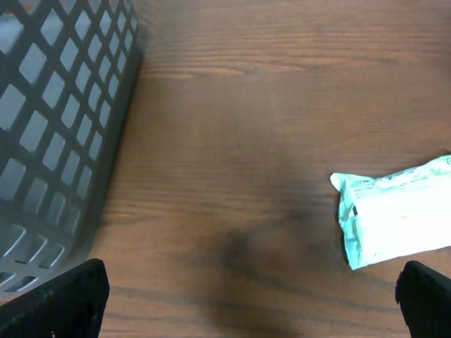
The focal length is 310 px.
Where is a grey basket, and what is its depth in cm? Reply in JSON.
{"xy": [44, 55], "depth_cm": 19.9}
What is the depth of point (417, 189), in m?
0.243
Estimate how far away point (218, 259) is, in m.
0.260
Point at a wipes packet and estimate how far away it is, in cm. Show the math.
Pixel: (412, 211)
Edge pixels: (416, 167), (432, 249)
Size in pixels = √((432 - 416)² + (249 - 167)²) = 84 px
Physical size ≈ 6.7 cm
Distance = focal length × physical size / size in pixels = 310 × 6.7 / 84 = 24.7 cm
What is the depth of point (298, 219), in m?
0.270
